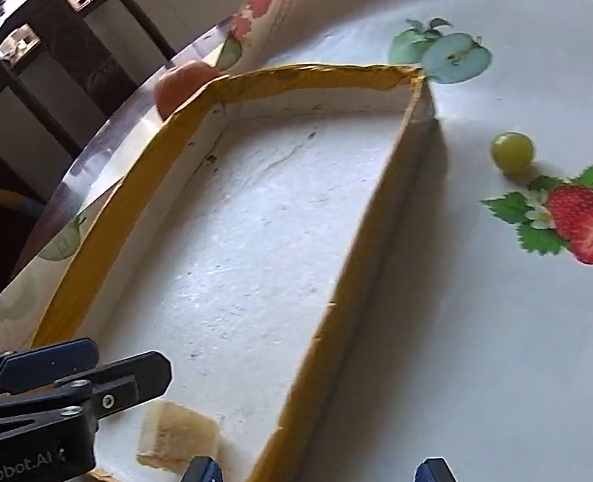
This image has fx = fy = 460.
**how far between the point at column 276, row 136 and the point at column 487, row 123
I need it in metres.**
The distance is about 0.155 metres.

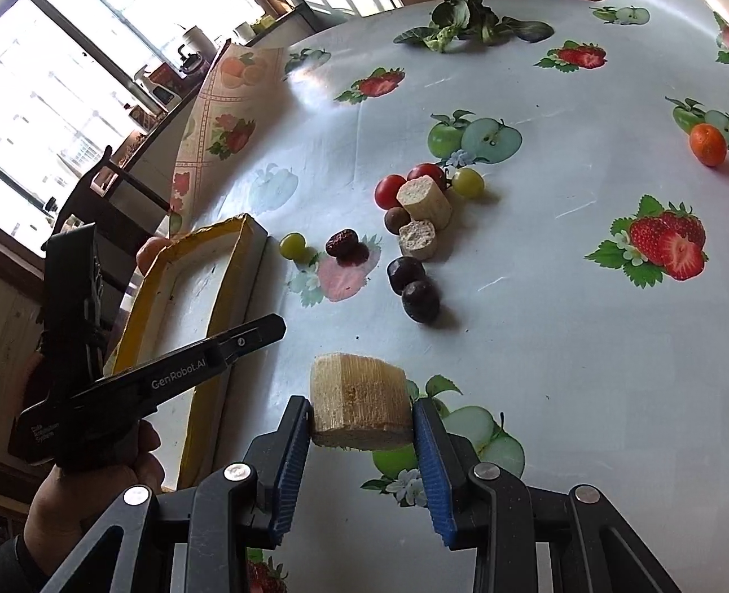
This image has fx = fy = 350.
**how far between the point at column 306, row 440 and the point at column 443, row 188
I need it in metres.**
The distance is about 0.230 metres.

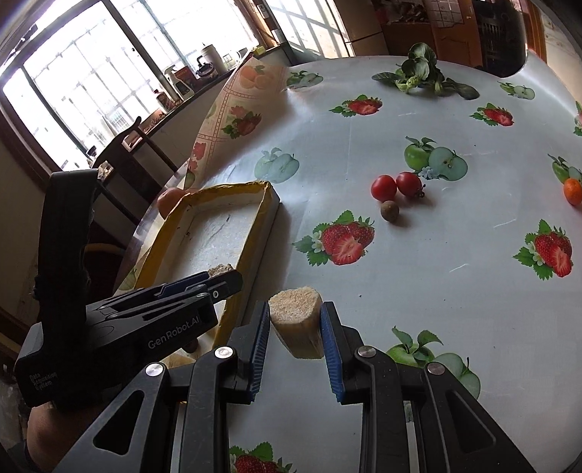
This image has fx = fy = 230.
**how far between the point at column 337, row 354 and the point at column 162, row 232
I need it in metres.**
The distance is about 0.362 metres.

